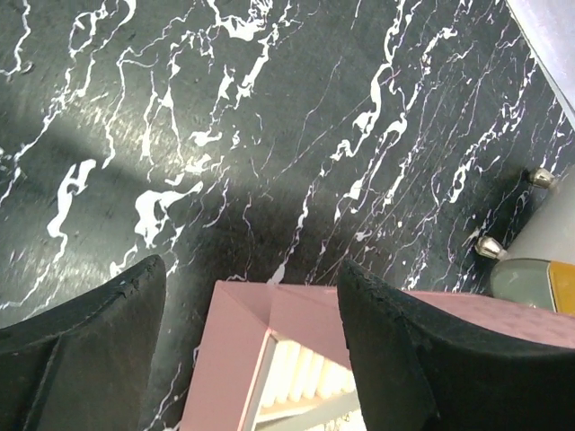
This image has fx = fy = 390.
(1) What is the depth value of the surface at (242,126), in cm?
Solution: 28.1 cm.
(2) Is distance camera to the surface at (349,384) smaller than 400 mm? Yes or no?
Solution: Yes.
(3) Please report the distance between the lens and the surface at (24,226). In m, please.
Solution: 0.215 m.
